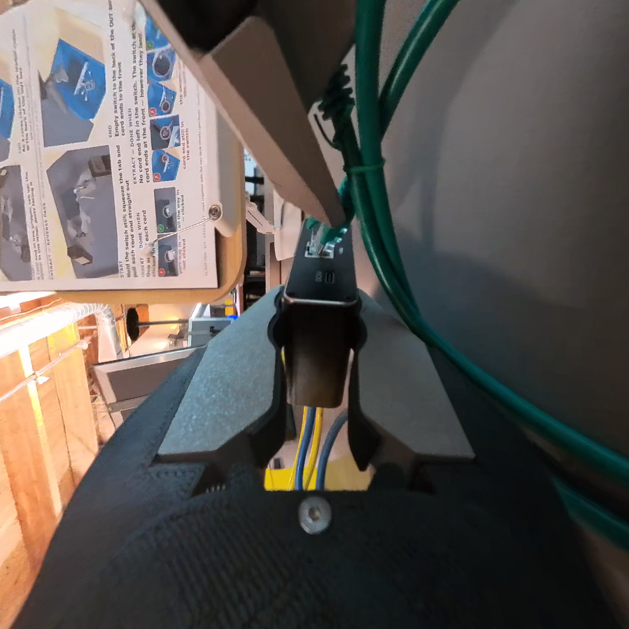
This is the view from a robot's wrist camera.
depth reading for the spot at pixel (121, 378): 695 mm.
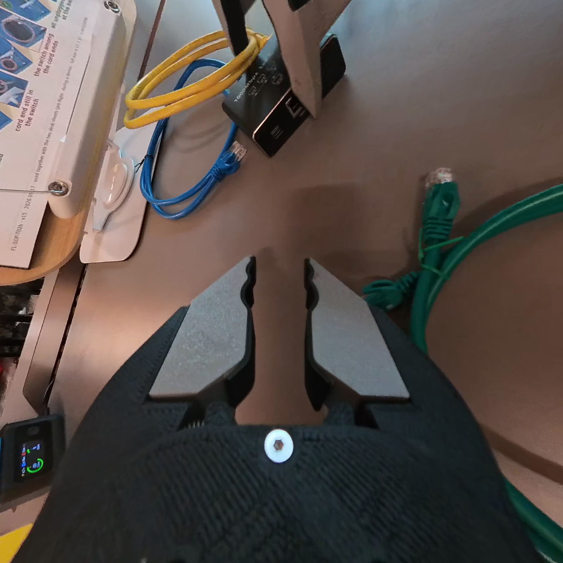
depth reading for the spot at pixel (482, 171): 121 mm.
